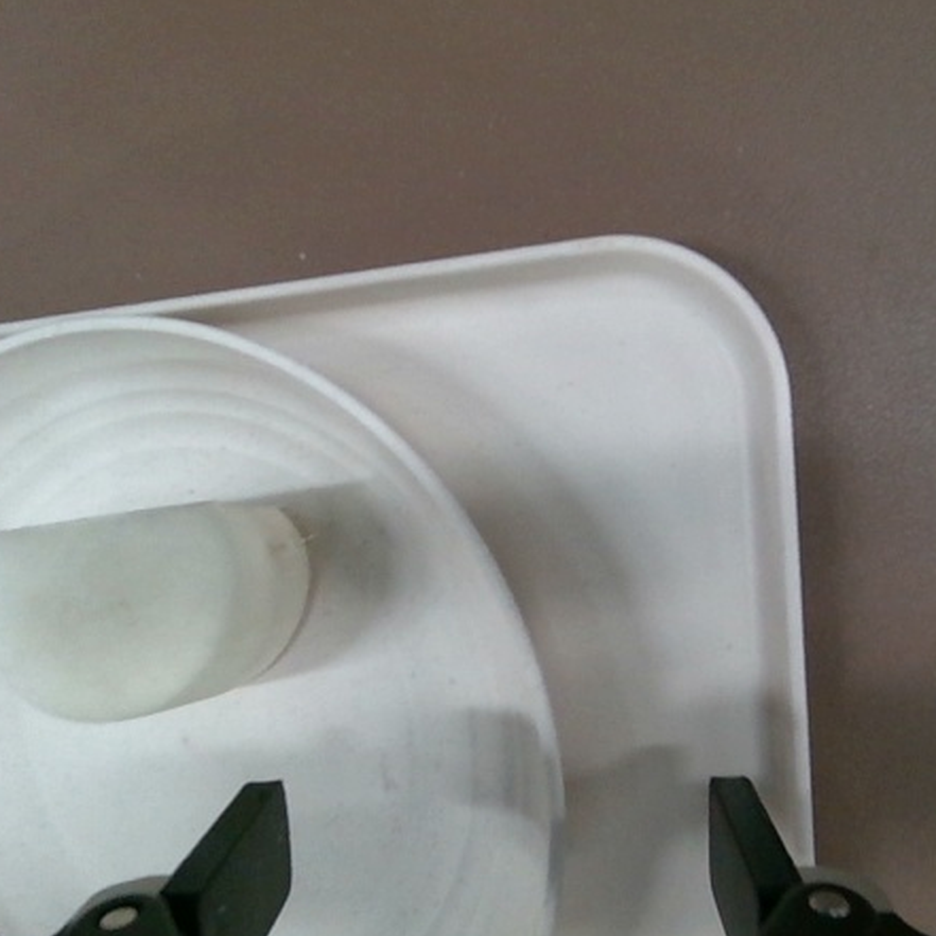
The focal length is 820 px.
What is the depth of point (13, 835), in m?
0.217
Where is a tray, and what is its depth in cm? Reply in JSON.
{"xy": [667, 448], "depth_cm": 17.1}
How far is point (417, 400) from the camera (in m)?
0.184
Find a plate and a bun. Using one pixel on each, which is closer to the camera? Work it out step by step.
Plate: at (387, 701), depth ≈ 18.9 cm
Bun: at (145, 610), depth ≈ 15.3 cm
Comparison: 15.3 < 18.9
Closer: bun
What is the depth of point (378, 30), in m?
0.185
